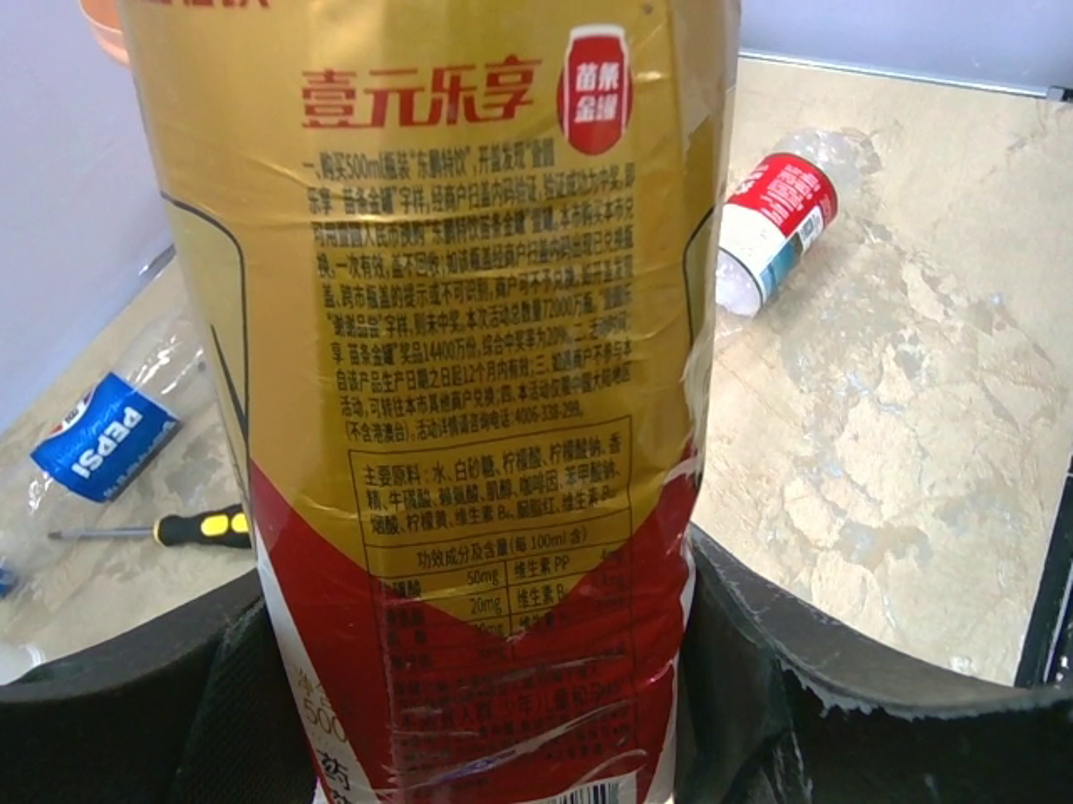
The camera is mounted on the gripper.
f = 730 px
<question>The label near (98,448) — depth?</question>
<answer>Looking through the camera, the label near (98,448) is about 47.8 centimeters away.</answer>
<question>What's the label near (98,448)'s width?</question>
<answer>The label near (98,448) is roughly 7.7 centimeters across.</answer>
